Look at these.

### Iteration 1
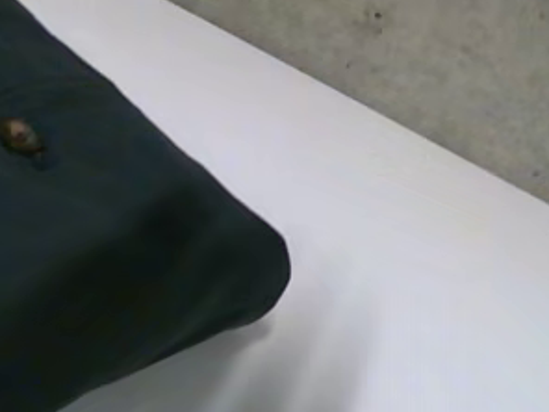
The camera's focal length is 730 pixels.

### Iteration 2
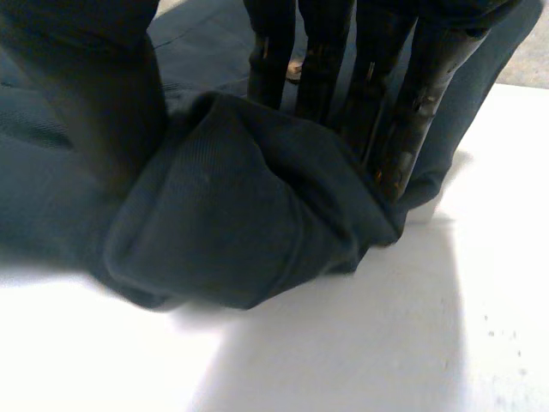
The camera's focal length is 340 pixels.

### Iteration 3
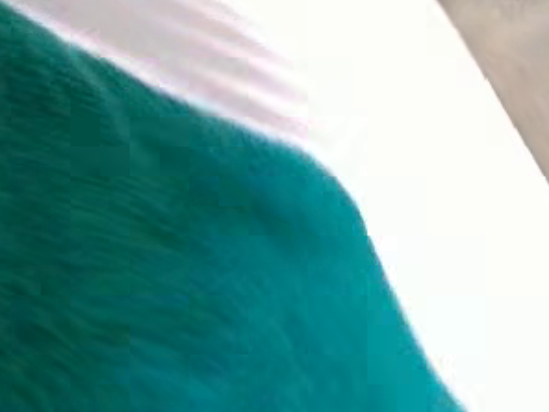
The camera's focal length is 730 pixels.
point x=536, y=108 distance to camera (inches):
29.5
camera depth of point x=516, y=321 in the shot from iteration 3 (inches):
17.7
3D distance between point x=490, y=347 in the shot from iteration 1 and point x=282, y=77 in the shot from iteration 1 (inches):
12.8
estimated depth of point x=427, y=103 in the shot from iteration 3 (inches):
23.0
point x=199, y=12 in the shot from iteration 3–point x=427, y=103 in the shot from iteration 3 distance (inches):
9.9
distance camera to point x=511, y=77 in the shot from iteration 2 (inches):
20.6
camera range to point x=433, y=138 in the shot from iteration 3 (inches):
21.4
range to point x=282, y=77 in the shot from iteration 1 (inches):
25.1
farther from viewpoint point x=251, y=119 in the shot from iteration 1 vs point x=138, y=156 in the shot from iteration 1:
point x=251, y=119 in the shot from iteration 1
